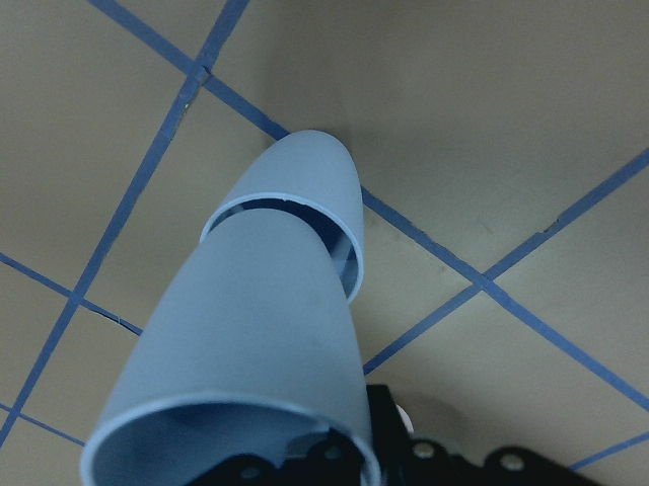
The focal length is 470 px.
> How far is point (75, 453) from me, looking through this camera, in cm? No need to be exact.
57 cm
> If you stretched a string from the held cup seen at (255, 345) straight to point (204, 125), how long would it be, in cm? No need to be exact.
21 cm
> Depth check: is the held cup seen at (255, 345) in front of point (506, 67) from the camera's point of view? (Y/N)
Y
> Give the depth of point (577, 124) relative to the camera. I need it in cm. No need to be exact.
27 cm
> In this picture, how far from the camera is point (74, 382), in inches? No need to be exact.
19 in
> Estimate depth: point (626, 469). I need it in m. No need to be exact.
0.45 m
